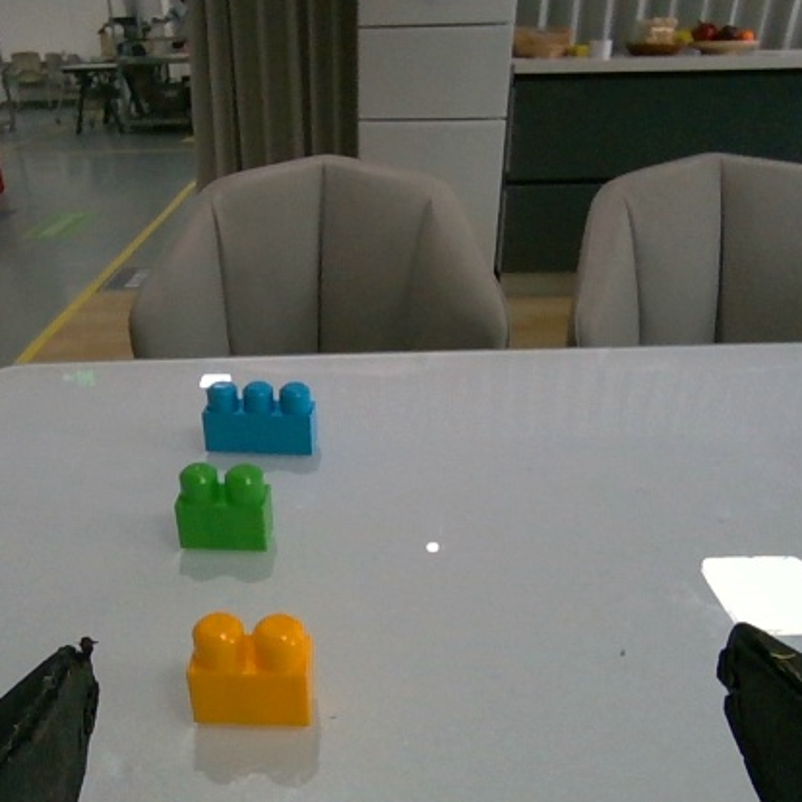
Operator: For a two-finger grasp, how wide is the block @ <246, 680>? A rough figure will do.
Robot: Looks like 65 millimetres.
